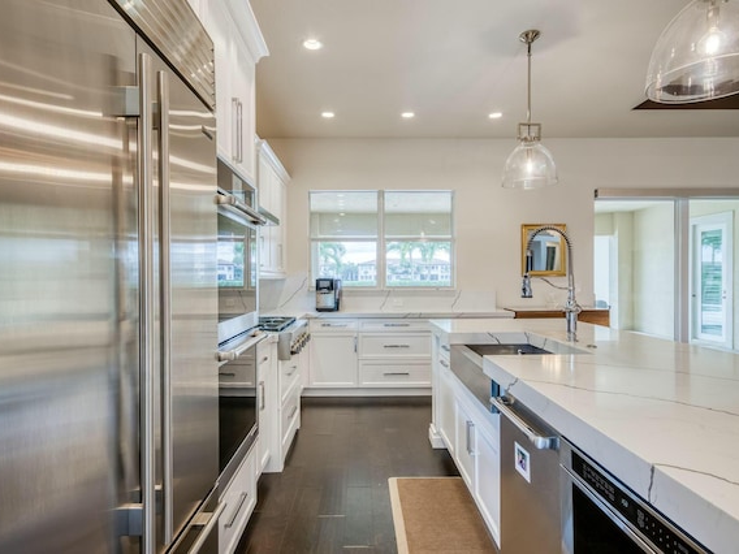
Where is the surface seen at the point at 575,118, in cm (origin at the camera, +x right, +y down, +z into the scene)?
(217, -167, 425)

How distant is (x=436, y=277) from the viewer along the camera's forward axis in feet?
15.9

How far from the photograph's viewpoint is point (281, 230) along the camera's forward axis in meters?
4.28

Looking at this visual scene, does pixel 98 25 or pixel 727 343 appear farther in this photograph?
pixel 727 343

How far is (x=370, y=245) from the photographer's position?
4.81 metres

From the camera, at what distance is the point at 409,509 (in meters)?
2.18

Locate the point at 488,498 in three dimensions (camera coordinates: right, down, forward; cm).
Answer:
(51, 95, 171)

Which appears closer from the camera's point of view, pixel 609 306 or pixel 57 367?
pixel 57 367

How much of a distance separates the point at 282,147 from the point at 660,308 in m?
5.08

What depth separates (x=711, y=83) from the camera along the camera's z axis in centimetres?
174

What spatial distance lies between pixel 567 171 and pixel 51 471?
17.6ft

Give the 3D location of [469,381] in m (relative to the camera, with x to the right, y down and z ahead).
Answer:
(0.47, 0.50, 1.91)

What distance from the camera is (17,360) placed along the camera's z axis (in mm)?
510

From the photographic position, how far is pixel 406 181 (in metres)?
4.77

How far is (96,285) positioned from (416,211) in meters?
4.40

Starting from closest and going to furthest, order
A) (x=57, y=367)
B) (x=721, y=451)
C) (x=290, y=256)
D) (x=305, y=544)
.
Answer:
(x=57, y=367) < (x=721, y=451) < (x=305, y=544) < (x=290, y=256)

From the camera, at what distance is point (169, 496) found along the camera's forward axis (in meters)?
0.87

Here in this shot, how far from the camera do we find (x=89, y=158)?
2.14 ft

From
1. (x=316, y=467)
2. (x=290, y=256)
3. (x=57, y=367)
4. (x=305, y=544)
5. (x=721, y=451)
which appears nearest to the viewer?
(x=57, y=367)

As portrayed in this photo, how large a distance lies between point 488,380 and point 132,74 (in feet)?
4.88

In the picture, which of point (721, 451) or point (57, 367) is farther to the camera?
point (721, 451)

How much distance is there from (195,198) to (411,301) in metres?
3.83

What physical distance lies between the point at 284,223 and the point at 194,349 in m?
3.53
